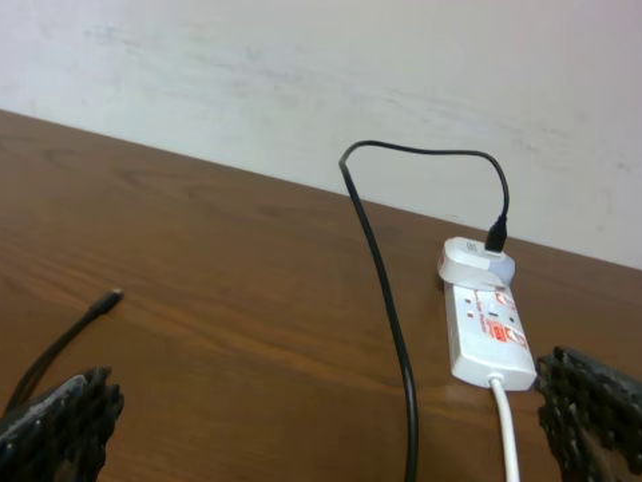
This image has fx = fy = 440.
### Is the black plug near column 498, row 241 more than 9 inches from where the picture was taken?
Yep

### How far from the camera would you say the spot at pixel column 201, row 405 is in inches? Digits only.
11.2

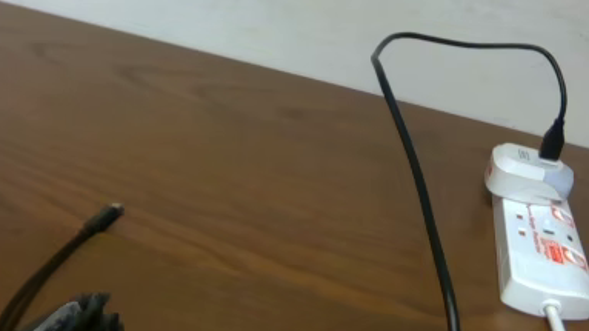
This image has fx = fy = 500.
### Is the socket near column 540, row 237 more than 30 inches from where the picture was taken?
Nope

### How far from the camera would you say the spot at pixel column 140, row 176 is in inches? Digits only.
16.3

